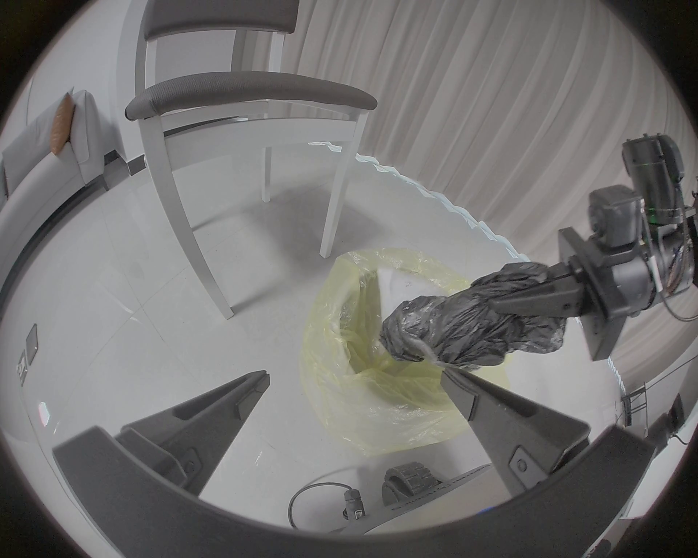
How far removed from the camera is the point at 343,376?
0.583 ft

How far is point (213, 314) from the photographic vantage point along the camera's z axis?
399 millimetres

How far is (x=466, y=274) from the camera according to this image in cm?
76.0

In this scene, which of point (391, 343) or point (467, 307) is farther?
point (391, 343)

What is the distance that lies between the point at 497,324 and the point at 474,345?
0.088 feet

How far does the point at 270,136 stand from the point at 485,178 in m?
1.285

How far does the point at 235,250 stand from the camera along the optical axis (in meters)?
0.522

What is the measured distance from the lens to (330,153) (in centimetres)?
120.4

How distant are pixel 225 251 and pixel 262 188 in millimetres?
307

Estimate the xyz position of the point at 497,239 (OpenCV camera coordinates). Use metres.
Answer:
(1.054, -0.291, 1.117)

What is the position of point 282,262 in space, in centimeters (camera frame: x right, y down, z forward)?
(-20.1, -5.4, 54.2)

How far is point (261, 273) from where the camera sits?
50.3 cm

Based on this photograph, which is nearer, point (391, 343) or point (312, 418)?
point (391, 343)

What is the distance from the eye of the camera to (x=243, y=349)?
376 millimetres

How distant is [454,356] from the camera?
0.491 feet

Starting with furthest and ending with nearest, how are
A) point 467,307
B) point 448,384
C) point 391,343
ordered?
point 391,343, point 467,307, point 448,384

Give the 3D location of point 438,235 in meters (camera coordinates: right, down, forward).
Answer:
(0.448, -0.229, 0.881)

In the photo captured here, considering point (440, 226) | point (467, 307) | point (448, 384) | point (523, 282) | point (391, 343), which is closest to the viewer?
point (448, 384)

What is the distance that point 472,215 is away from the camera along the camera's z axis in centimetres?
111.9

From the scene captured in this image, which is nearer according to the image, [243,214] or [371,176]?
[243,214]

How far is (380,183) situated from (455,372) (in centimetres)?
118.7

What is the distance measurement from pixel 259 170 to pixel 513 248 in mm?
1729

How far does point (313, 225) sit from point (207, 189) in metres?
0.535
